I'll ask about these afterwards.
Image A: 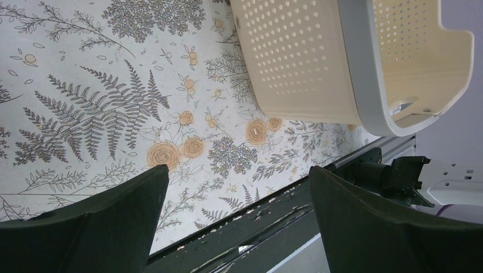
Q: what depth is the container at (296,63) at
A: Around 266 millimetres.
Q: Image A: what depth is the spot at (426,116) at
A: I'd estimate 268 millimetres.
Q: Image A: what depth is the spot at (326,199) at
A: The depth is 120 millimetres.
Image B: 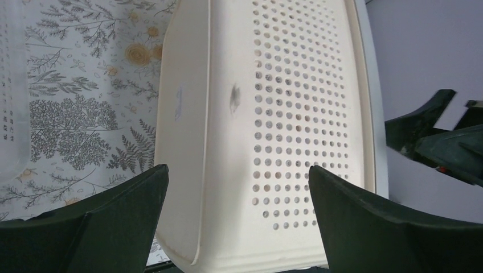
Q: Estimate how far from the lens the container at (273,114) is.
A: Close to 199 millimetres.
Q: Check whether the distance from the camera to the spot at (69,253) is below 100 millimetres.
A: yes
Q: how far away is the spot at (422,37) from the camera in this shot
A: 744 millimetres from the camera.
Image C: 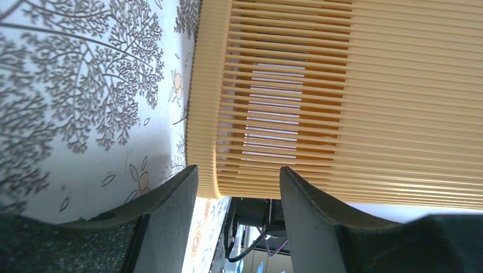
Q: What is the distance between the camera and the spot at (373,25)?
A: Looks like 164 millimetres.
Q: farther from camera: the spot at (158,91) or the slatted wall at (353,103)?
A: The slatted wall at (353,103) is further.
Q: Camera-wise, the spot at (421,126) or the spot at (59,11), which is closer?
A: The spot at (59,11) is nearer.
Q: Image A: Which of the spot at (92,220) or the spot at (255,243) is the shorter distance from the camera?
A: The spot at (92,220), I think.
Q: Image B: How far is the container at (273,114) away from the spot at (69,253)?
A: Roughly 161 millimetres in a straight line.
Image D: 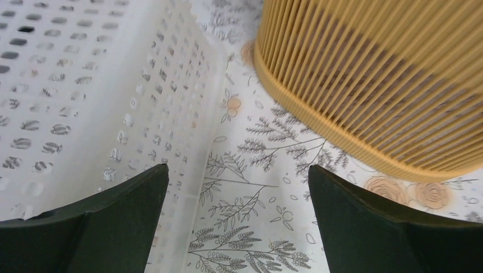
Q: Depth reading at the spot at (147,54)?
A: The depth is 145 millimetres.
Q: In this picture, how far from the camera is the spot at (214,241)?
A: I'd say 191 millimetres.
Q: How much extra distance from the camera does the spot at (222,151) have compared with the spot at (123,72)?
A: The spot at (222,151) is 90 millimetres farther back.
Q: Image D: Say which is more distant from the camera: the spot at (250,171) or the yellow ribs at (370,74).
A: Looks like the spot at (250,171).
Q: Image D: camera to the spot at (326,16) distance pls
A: 147 millimetres, roughly.
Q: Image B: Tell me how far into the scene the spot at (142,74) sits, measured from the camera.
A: 403 millimetres.
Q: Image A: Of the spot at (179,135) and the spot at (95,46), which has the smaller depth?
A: Looks like the spot at (95,46).
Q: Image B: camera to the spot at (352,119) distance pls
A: Somewhere near 247 millimetres.
